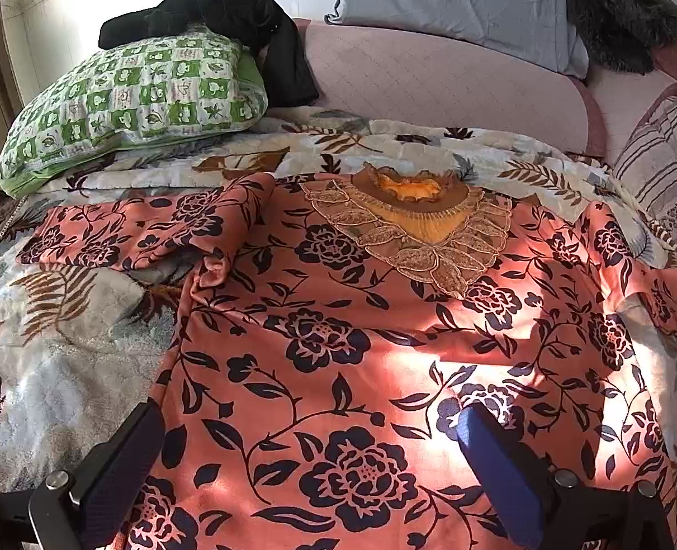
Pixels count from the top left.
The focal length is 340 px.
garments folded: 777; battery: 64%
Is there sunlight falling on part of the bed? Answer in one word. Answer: Yes
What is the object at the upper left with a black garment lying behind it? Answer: It is a pillow with a green and white checked pattern.
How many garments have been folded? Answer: 777 garments
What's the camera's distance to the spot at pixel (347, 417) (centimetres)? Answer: 22.2 centimeters
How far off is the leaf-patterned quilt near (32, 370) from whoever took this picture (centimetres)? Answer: 20.5 centimeters
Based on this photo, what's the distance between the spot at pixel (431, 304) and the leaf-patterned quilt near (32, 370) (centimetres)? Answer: 37.1 centimeters
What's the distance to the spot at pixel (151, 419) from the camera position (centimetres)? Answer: 8.9 centimeters
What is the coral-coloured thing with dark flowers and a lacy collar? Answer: A long-sleeved garment
